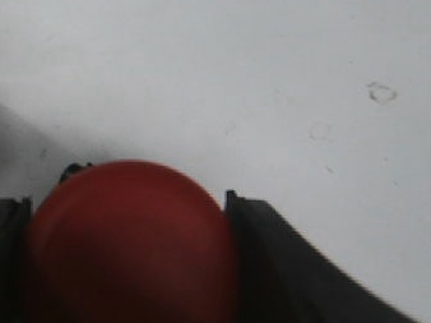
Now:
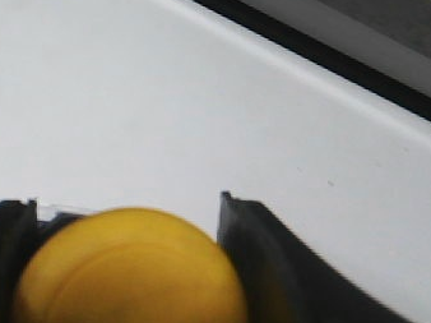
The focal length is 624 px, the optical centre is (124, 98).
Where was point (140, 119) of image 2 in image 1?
out of view
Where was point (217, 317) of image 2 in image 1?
moved
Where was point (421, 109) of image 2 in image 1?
out of view
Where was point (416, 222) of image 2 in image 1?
out of view
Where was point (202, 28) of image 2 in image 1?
out of view
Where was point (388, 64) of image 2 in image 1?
out of view
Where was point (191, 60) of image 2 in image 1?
out of view
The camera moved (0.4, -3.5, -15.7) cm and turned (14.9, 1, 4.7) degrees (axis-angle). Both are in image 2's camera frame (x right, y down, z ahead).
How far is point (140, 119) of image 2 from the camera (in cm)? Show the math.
Same point in image 1: out of view, so can't triangulate
Estimated depth ≈ 36.8 cm
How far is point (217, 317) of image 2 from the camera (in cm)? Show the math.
Same point in image 1: it moved, so can't triangulate
Estimated depth ≈ 9.9 cm
